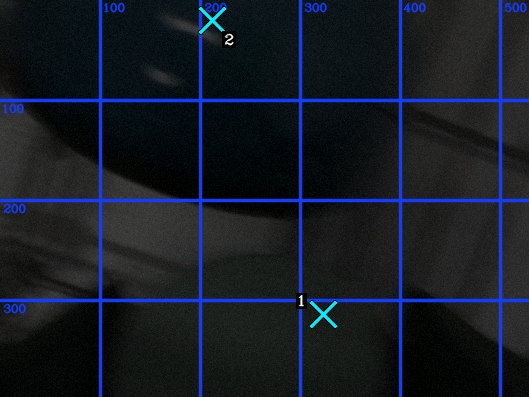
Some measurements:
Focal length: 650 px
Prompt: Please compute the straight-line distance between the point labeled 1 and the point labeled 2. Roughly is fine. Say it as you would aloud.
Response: sixty-eight millimetres

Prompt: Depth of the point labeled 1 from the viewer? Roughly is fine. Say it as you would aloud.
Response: one hundred twenty-two millimetres

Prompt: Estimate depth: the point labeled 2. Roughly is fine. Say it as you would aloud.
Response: one hundred forty-three millimetres

